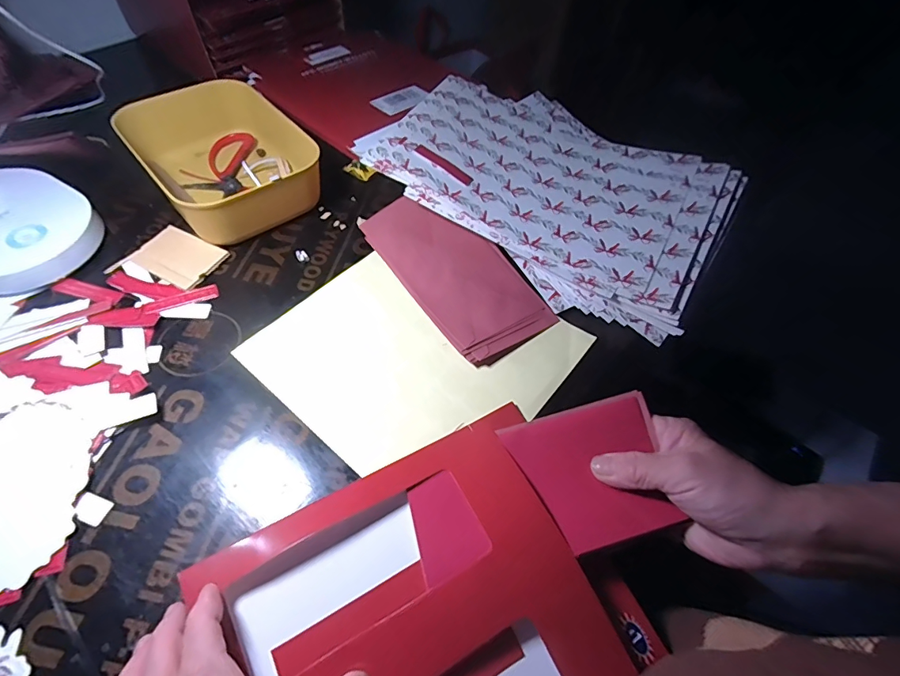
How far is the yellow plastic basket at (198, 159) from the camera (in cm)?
44.0
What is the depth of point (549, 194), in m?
0.416
